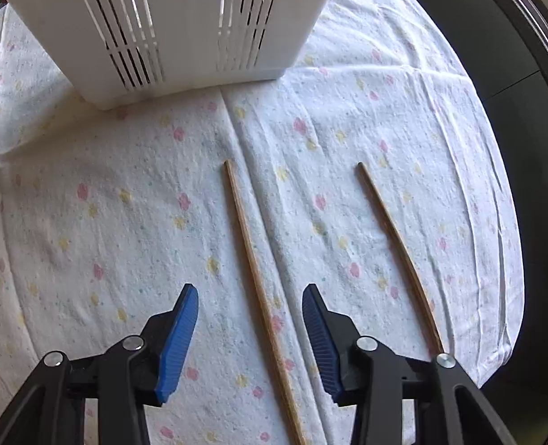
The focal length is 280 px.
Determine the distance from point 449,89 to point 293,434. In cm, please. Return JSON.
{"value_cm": 33.3}
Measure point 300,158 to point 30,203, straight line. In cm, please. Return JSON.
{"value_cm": 18.3}
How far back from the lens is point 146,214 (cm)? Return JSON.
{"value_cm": 14.7}
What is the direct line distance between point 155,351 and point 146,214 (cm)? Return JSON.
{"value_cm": 9.7}
